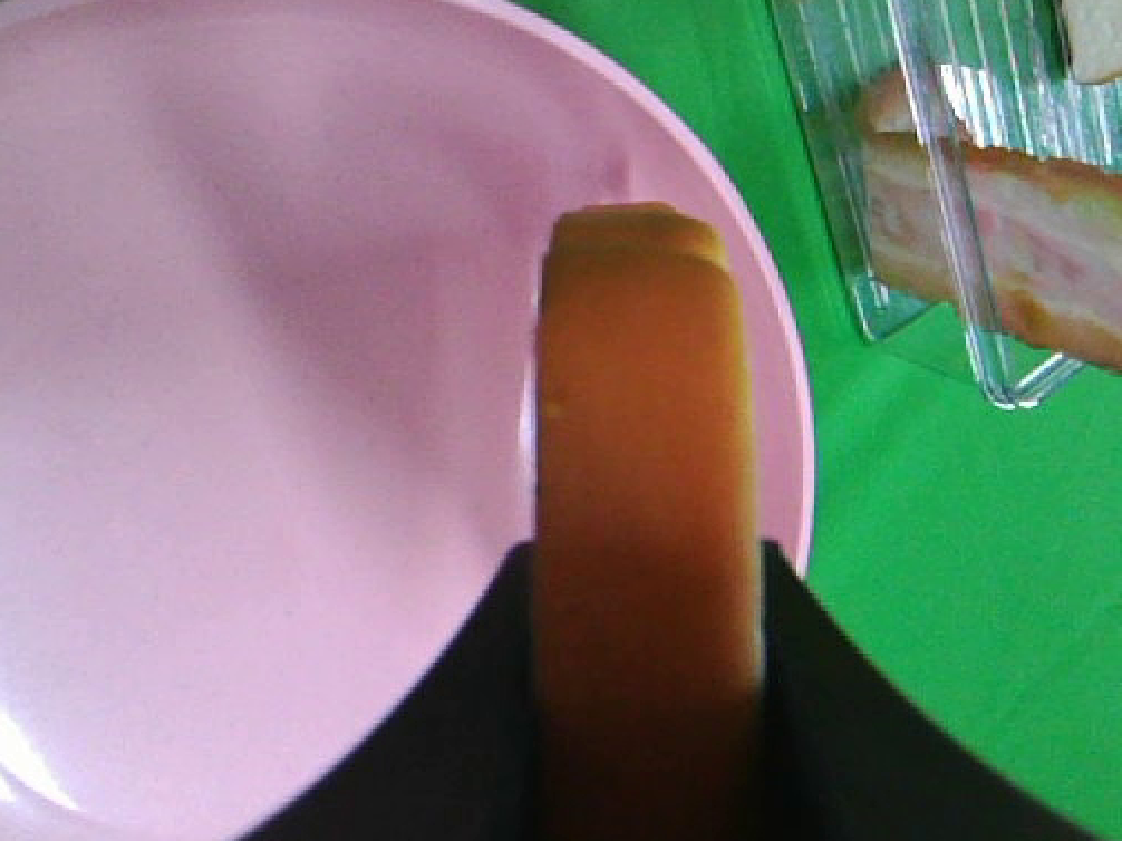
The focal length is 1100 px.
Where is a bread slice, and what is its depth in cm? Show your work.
Location: (647, 656)
Edge pixels: (536, 558), (759, 558)
Apparent size = 759 − 536 = 223 px
Real size ≈ 1.8 cm
Depth = focal length × real size / apparent size = 1100 × 1.8 / 223 = 8.9 cm
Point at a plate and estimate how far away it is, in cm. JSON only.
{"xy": [246, 195], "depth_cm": 19.2}
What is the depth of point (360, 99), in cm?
19.5
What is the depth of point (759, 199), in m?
0.27
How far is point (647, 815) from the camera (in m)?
0.08
